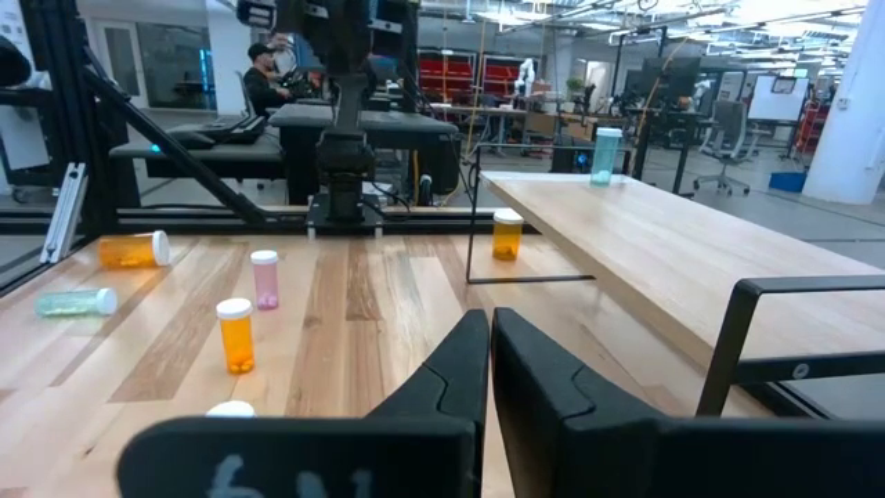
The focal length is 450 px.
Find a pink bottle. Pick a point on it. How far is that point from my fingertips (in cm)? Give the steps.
Where the fingertips would meet: pixel (492, 328), depth ≈ 10.9 cm
Pink bottle: pixel (266, 257), depth ≈ 47.1 cm
Ahead = object depth - fingertip depth = 47.1 - 10.9 = 36.2 cm
Right of the fingertips ≈ -20.2 cm
Down from the fingertips ≈ -1.2 cm
Straight-line distance = √(ahead² + right² + down²) = √(36.2² + (-20.2)² + (-1.2)²) = 41.5 cm
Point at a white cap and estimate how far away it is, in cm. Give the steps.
Pixel: (235, 309)
Opposite edges: (216, 308), (252, 308)
Size in the image = 252 - 216 = 36 px
Actual size ≈ 2.8 cm
Depth = focal length × actual size / size in the image = 450 × 2.8 / 36 = 35.0 cm
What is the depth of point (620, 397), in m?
0.064
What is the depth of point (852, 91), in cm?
365.5
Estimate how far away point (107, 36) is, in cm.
347.9
